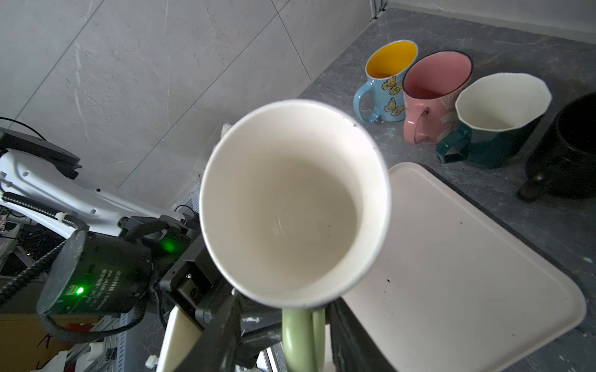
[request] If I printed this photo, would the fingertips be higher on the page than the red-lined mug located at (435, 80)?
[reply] No.
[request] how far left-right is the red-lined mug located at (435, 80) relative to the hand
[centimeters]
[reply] 25.8 centimeters to the right, more or less.
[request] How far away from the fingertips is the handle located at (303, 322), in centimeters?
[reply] Around 1.3 centimeters, I'd say.
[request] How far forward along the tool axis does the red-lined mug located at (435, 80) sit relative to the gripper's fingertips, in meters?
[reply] It's 0.322 meters.
